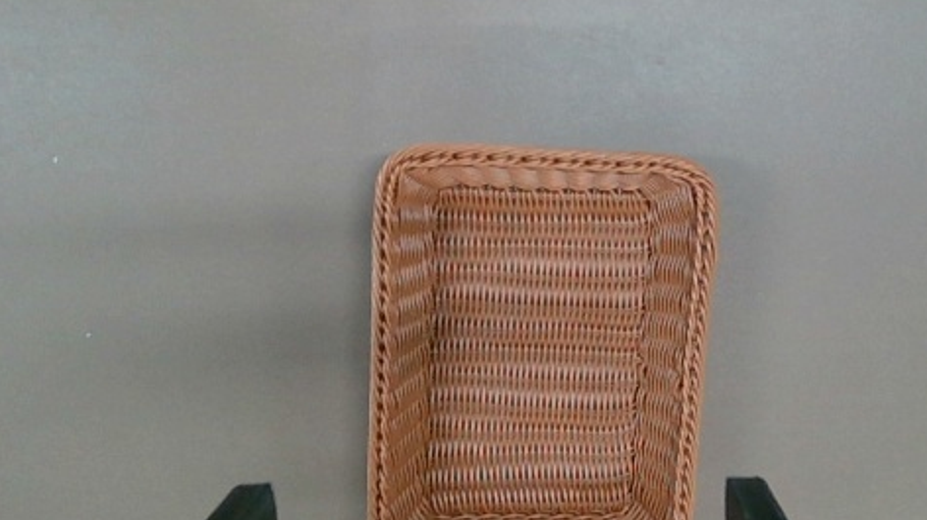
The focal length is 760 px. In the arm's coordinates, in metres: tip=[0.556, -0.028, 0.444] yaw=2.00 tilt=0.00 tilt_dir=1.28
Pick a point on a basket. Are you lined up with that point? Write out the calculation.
Basket: at (541, 277)
Where the gripper would land: (531, 227)
Offset right in the picture ≈ 0.007 m
Offset up in the picture ≈ -0.040 m
Picture right, in the arm's axes = (cos(yaw), sin(yaw)) = (cos(2.00), sin(2.00)) = (-0.416, 0.909)
Picture up, in the arm's axes = (-sin(yaw), cos(yaw)) = (-0.909, -0.416)
Move = offset right * picture right + offset up * picture up = 0.007 * (-0.416, 0.909) + (-0.040) * (-0.909, -0.416) = (0.033, 0.023) m
Target = tip + move = (0.556, -0.028) + (0.033, 0.023) = (0.589, -0.005) m
Length of the move = sqrt(0.033^2 + 0.023^2) = 0.040 m
Lined up (within 0.02 m)? 0.040 >= 0.02, so no
